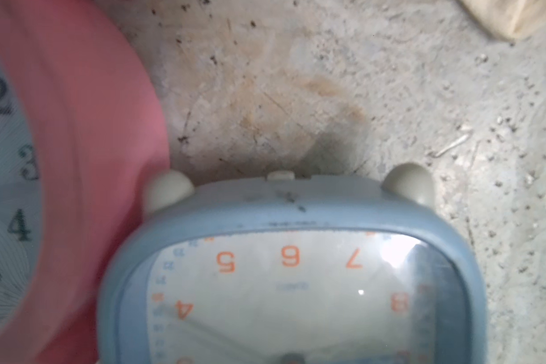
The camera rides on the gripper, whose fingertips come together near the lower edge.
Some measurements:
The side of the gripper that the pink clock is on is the left.
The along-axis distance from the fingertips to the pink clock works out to 0.8 centimetres.
